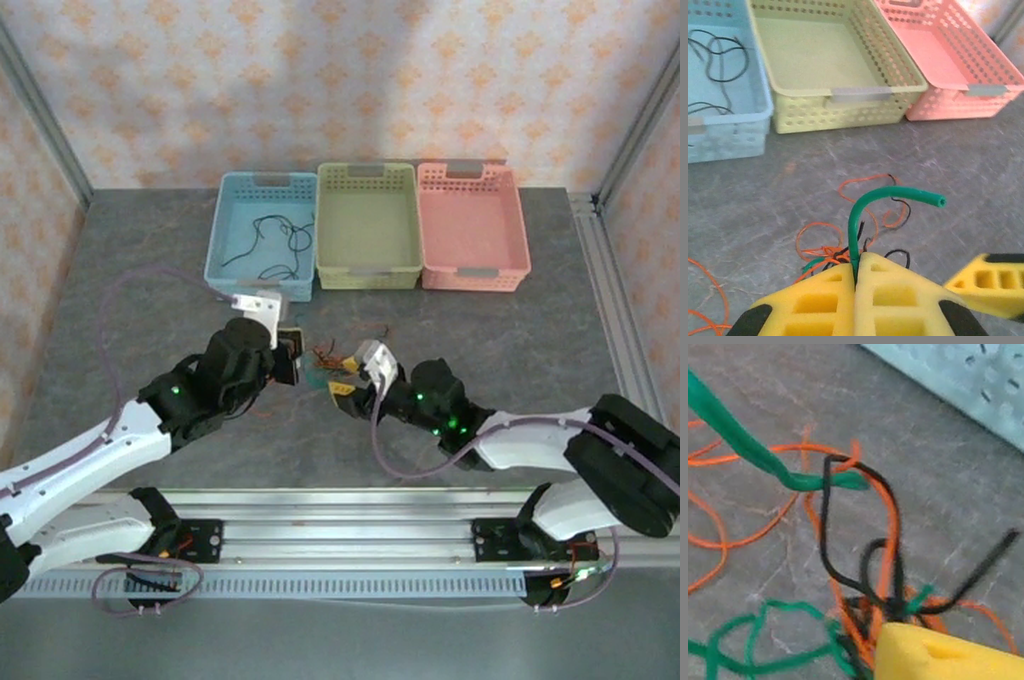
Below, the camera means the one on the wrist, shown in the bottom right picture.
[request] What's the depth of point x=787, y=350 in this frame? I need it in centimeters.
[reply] It's about 40.4 cm away.
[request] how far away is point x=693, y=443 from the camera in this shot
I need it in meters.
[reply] Approximately 0.323 m.
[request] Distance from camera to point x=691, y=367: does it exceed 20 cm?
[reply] Yes
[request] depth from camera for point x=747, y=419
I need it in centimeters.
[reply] The depth is 34.4 cm.
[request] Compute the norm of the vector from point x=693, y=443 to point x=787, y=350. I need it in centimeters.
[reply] ~12.2 cm
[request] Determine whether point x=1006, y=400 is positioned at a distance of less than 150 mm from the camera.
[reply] No
